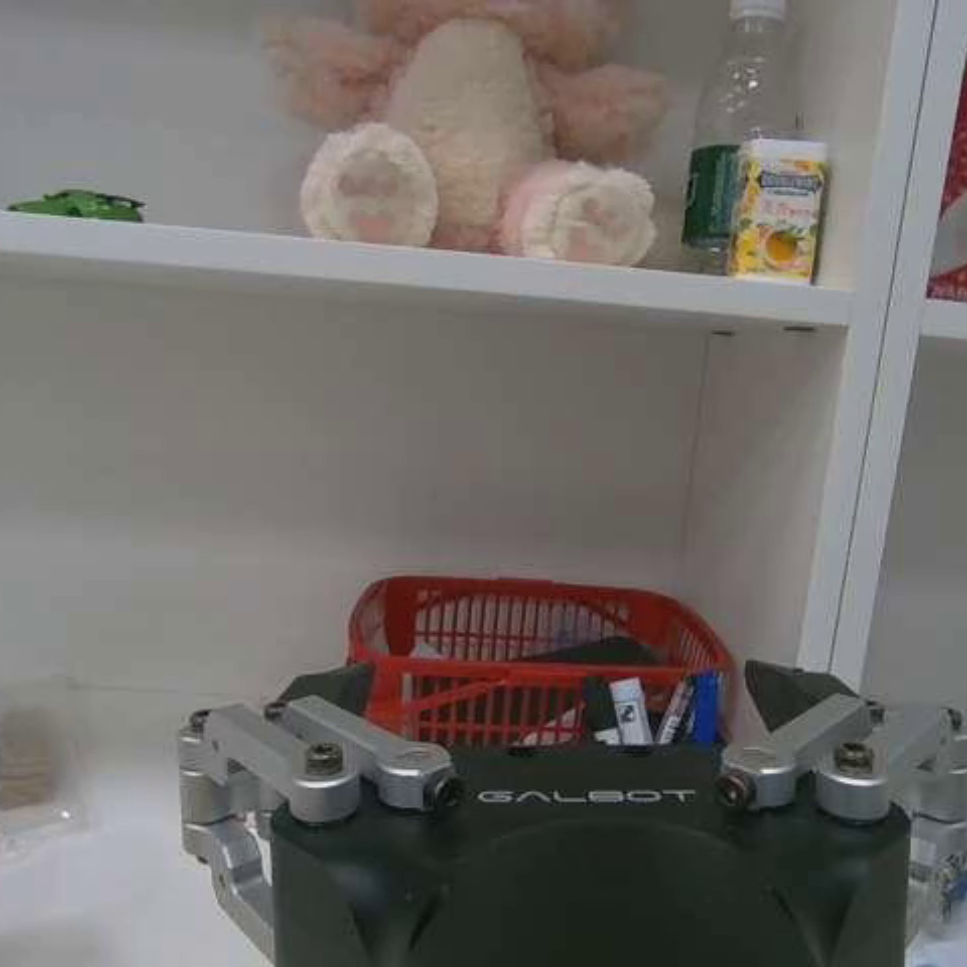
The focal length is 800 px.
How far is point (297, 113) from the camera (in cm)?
49.6
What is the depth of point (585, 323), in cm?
59.8
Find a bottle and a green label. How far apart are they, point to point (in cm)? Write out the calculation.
Bottle: at (748, 101), depth ≈ 47.2 cm
Green label: at (712, 172), depth ≈ 47.5 cm
Difference across the image ≈ 4.6 cm
Depth difference = 47.5 - 47.2 = 0.3 cm
Distance = √(difference across the image² + depth difference²) = √(4.6² + 0.3²) = 4.6 cm
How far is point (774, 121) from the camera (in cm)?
47.2
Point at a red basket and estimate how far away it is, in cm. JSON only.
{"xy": [470, 696], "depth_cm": 47.4}
